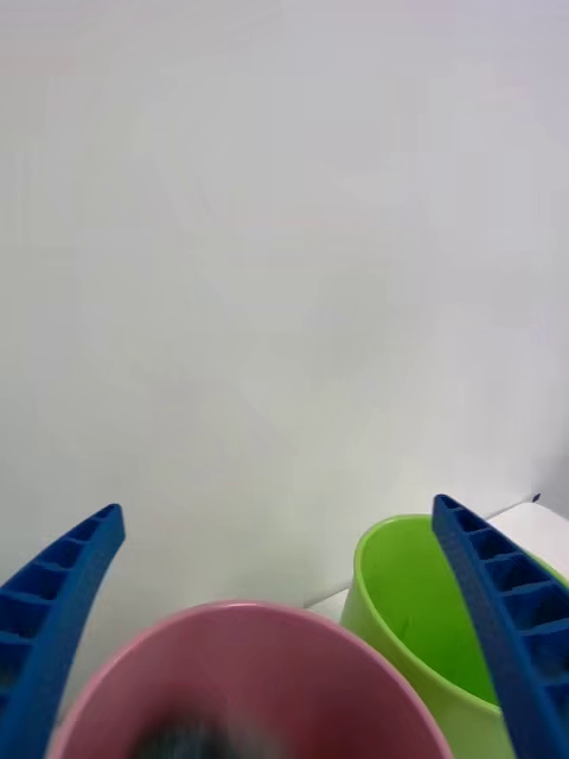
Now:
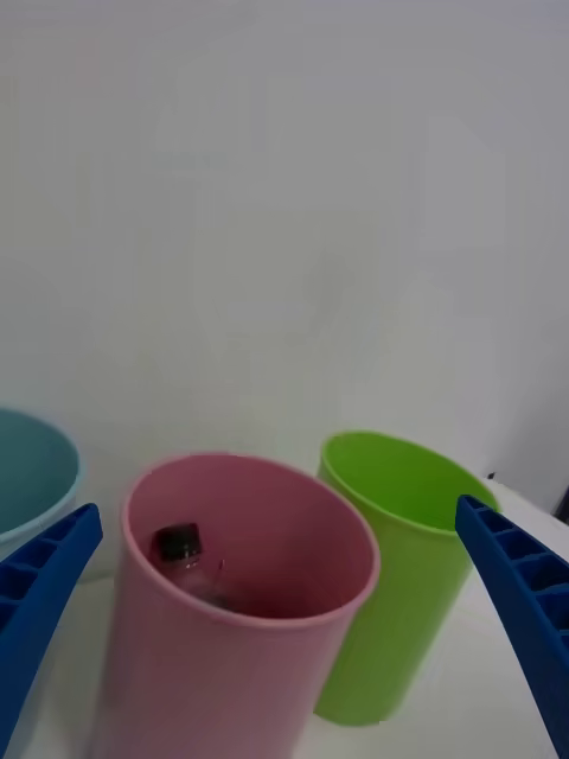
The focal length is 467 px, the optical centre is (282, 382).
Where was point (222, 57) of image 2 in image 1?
[177, 24]
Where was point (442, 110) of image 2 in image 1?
[484, 84]
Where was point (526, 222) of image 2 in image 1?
out of view
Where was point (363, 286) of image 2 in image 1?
[390, 318]
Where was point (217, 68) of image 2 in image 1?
[171, 41]
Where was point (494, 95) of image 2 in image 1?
[549, 58]
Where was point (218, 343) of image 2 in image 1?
[207, 416]
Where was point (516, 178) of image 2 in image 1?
out of view
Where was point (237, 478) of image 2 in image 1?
[238, 637]
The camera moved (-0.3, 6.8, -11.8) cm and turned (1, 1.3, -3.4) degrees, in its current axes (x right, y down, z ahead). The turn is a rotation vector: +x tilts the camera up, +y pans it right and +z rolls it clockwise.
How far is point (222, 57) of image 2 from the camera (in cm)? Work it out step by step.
In image 1: (177, 24)
Lens distortion: small
Corrected for the turn = (177, 24) rotated by (-1, -1.3, 3.4) degrees = (188, 29)
Disparity in x = 188 − 222 = -34 px
Pixels from centre = 188 − 282 = -94 px
Depth = (focal length × move right − pixels from centre × move ahead) / disparity = (467 × (-0.3) − (-94) × (-11.8)) / (-34) = (-140.1 − 1109.2) / (-34) = -1249.3 / (-34) = 36.7 cm
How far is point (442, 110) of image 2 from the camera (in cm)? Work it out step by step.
In image 1: (484, 84)
Lens distortion: small
Corrected for the turn = (484, 84) rotated by (-1, -1.3, 3.4) degrees = (486, 110)
Disparity in x = 486 − 442 = 44 px
Pixels from centre = 486 − 282 = 204 px
Depth = (focal length × move right − pixels from centre × move ahead) / disparity = (467 × (-0.3) − 204 × (-11.8)) / 44 = (-140.1 − (-2407.2)) / 44 = 2267.1 / 44 = 51.5 cm
